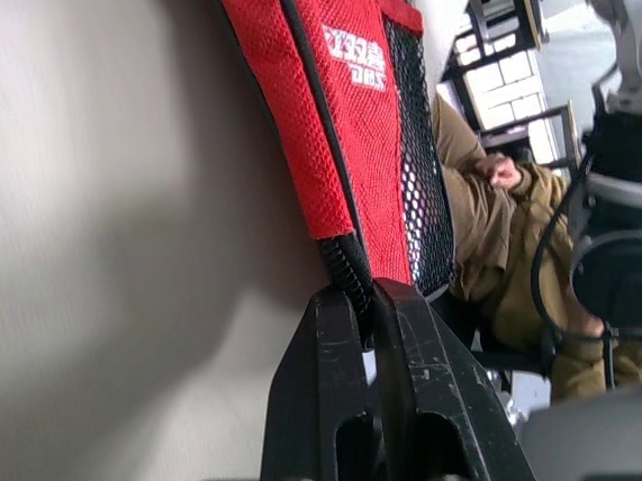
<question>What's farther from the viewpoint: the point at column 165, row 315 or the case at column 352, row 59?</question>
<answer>the case at column 352, row 59</answer>
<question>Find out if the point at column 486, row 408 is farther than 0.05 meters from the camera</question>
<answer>yep</answer>
